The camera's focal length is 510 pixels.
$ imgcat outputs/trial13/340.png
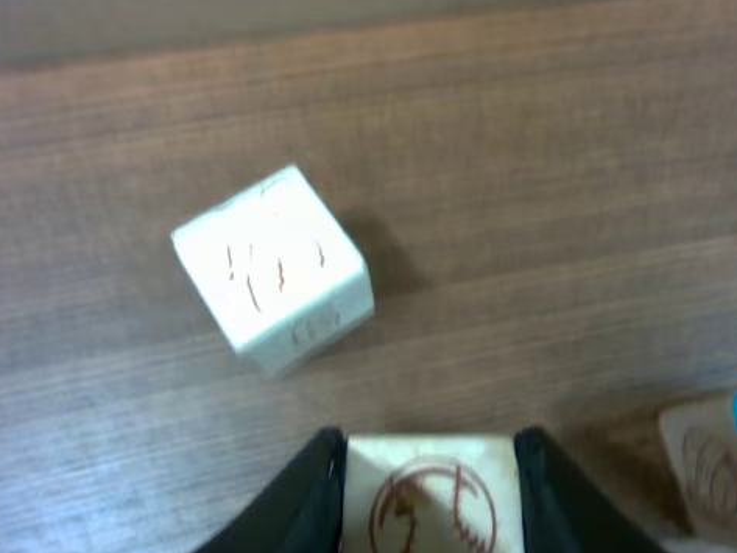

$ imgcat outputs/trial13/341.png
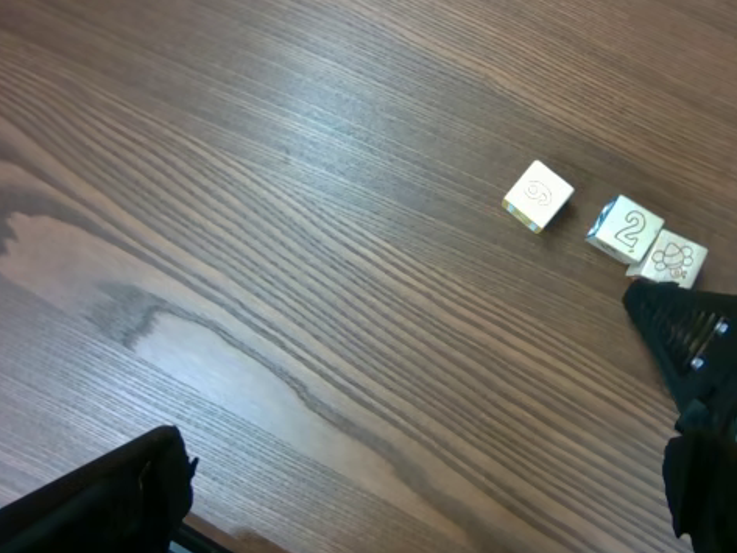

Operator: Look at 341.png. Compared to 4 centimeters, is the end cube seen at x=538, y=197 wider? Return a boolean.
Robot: false
